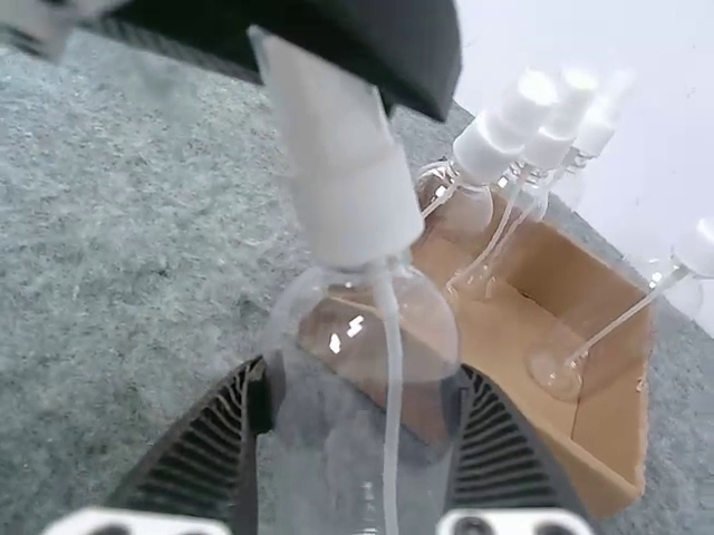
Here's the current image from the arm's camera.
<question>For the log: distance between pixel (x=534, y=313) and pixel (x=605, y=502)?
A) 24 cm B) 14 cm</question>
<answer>B</answer>
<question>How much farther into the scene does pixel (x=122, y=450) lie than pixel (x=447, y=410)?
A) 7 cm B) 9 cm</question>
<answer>A</answer>
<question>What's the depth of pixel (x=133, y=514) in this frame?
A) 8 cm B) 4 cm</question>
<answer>A</answer>
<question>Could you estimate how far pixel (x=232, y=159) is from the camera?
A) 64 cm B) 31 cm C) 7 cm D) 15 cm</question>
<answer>B</answer>
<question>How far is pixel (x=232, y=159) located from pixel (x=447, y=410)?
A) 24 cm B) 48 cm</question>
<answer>A</answer>
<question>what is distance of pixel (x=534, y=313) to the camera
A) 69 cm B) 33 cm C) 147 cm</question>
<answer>B</answer>
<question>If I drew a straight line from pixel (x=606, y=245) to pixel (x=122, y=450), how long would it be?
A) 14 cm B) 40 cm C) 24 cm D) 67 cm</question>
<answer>B</answer>
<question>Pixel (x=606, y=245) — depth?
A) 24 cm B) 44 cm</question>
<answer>B</answer>
